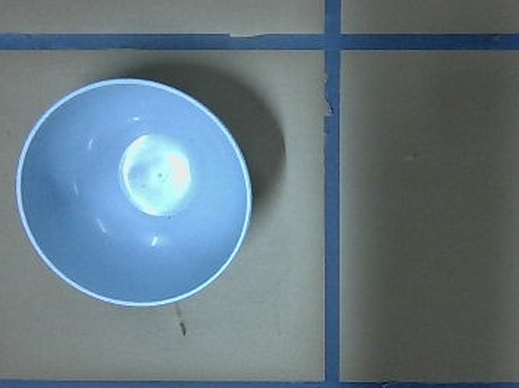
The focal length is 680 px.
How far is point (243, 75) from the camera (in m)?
0.43
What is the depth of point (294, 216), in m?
0.45
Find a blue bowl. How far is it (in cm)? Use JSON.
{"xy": [137, 200], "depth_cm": 44.8}
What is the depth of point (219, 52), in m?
0.43
